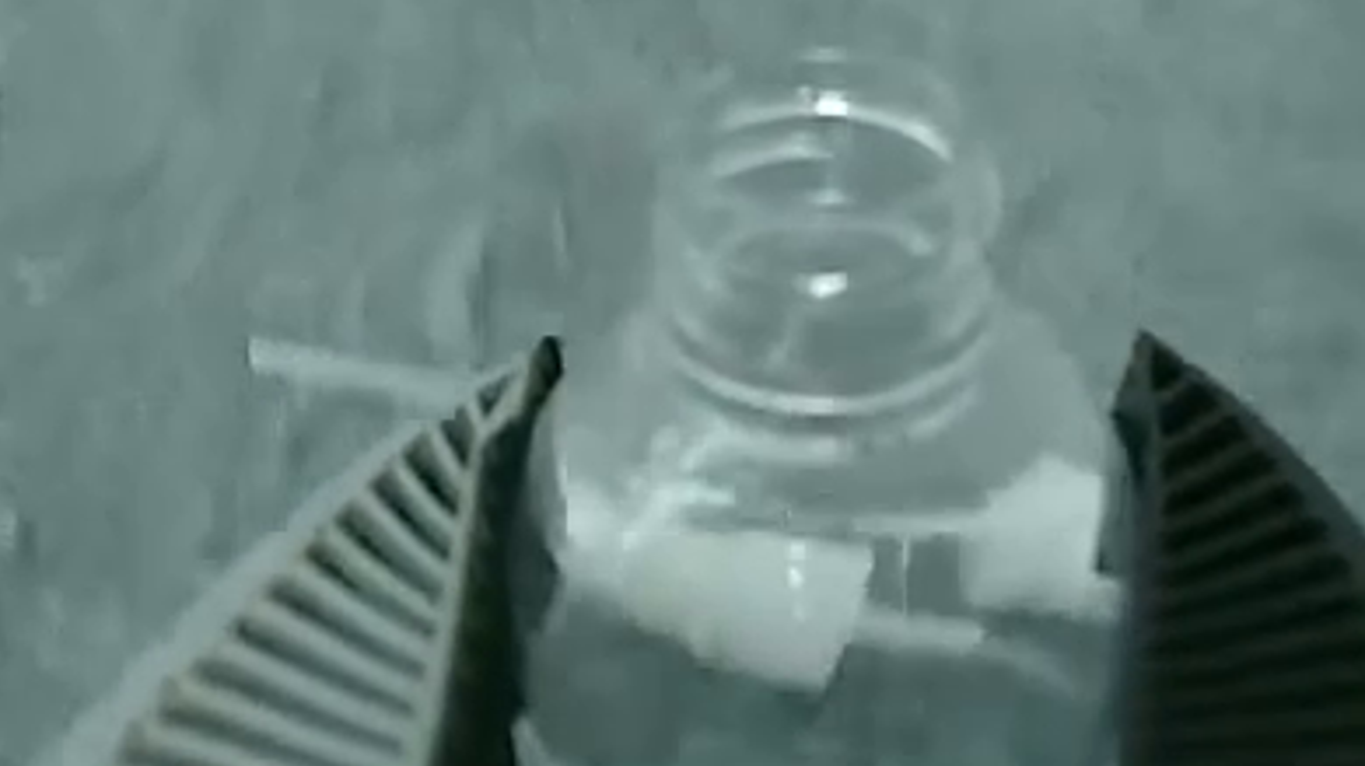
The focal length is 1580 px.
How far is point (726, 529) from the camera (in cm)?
11.9
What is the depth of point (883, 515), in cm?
12.1
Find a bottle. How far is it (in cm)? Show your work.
Pixel: (827, 599)
Opposite edges: (544, 543), (1100, 543)
Apparent span = 1100 − 544 = 556 px
Physical span ≈ 4.1 cm
Distance = focal length × physical span ÷ apparent span = 1580 × 4.1 ÷ 556 = 11.7 cm
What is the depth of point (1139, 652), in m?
0.096
